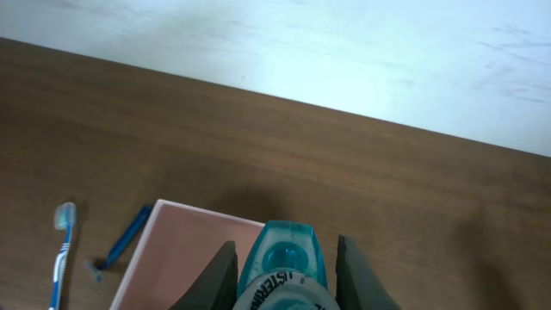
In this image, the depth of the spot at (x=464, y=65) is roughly 0.37m.
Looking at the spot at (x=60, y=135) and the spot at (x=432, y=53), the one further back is the spot at (x=60, y=135).
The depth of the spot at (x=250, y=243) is 0.40m.
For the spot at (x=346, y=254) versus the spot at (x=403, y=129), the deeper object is the spot at (x=403, y=129).
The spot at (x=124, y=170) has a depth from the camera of 0.46m.
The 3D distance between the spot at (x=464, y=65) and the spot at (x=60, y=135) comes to 0.65m.
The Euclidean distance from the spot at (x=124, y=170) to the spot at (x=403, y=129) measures 0.49m.
